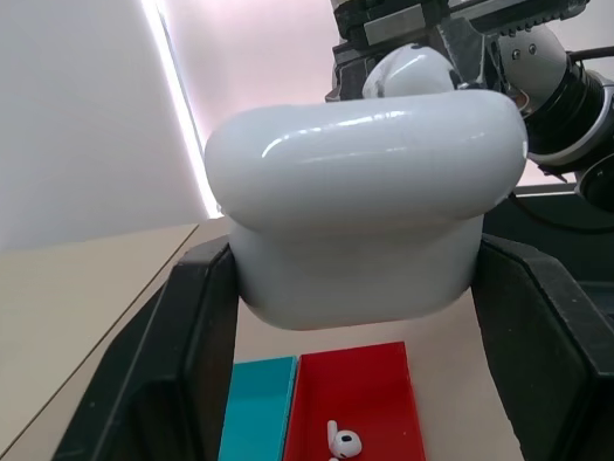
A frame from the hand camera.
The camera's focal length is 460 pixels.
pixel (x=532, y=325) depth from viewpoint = 7.0 cm
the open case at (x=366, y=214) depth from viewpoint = 7.4 cm
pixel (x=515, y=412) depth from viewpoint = 7.7 cm
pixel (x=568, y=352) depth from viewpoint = 6.2 cm
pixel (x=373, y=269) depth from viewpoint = 9.0 cm
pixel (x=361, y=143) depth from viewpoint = 7.1 cm
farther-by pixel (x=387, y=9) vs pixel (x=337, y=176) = 8.1 cm
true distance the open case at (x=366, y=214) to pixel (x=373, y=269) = 1.9 cm
